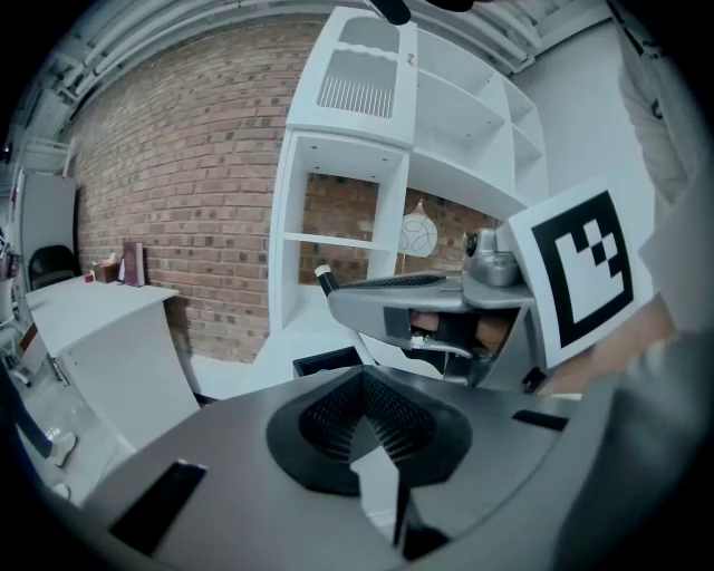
Say whether the spot at (407,409) sits closer to the lens than the spot at (220,315) does. Answer: Yes
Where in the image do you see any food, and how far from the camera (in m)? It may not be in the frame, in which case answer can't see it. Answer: can't see it
Is the spot at (278,156) nearer to the camera than the dark box at (331,358), or the other way round? Reply in plain English. It may not be in the frame, in which case answer can't see it. Answer: I'd say the dark box at (331,358).
